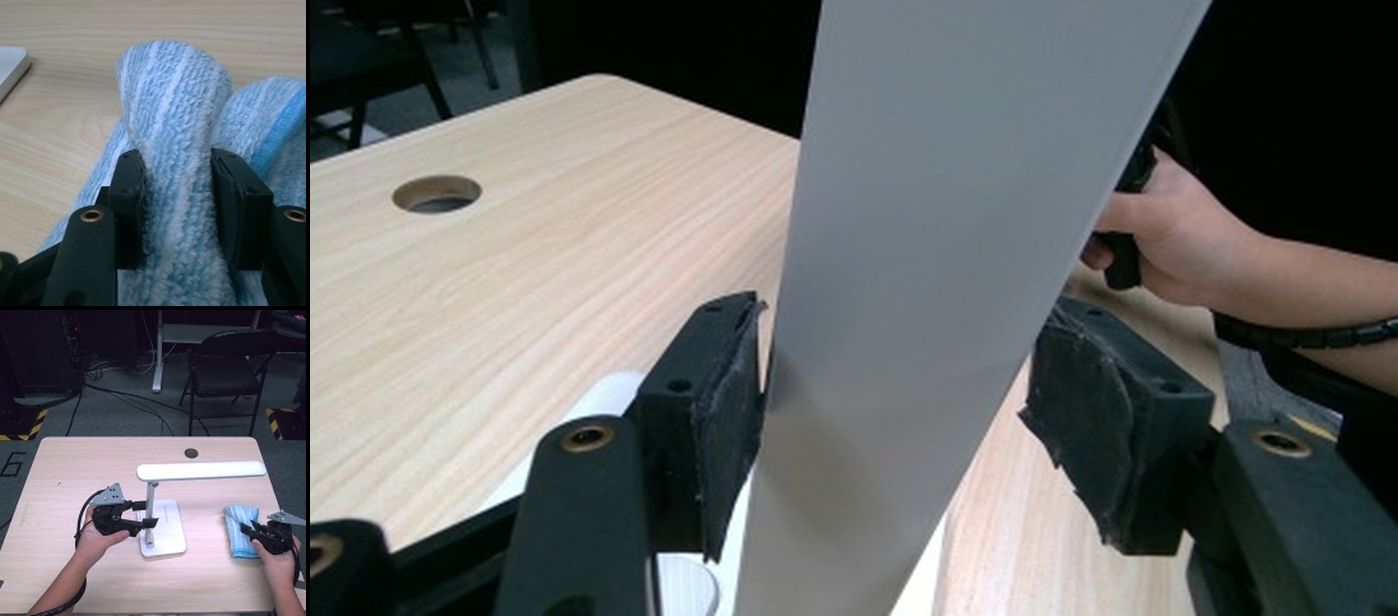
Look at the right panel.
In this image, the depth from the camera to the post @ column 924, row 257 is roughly 8 cm.
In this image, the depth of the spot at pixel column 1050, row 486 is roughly 28 cm.
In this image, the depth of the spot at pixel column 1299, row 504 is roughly 6 cm.
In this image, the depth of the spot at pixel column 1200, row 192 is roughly 34 cm.
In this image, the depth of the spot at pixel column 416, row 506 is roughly 22 cm.
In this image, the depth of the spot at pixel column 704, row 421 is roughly 7 cm.
